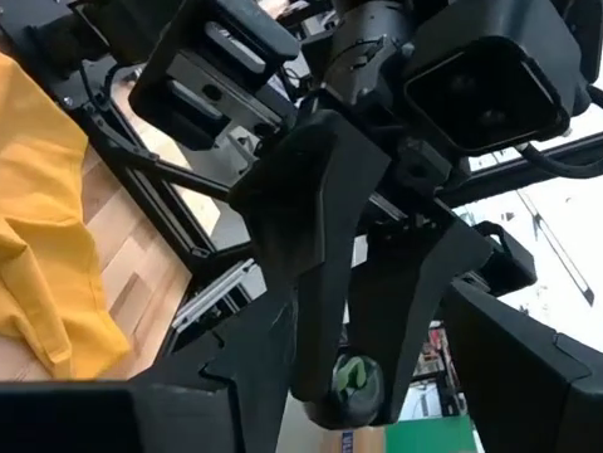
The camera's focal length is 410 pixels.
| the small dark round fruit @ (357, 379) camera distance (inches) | 4.8 |
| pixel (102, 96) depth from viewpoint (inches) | 22.9 |
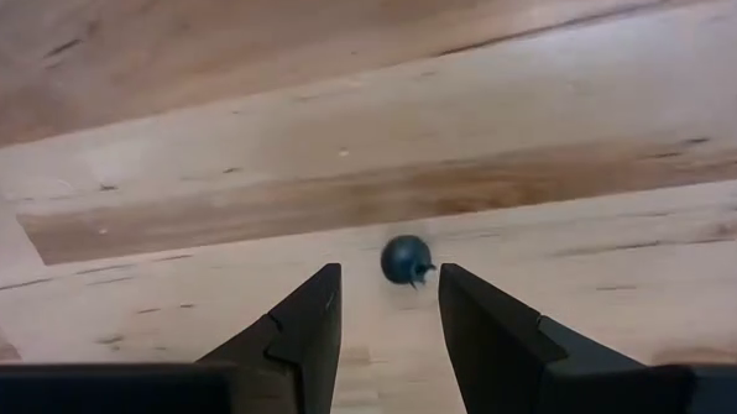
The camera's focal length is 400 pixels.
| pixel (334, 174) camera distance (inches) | 4.6 |
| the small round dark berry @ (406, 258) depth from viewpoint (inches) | 4.7 |
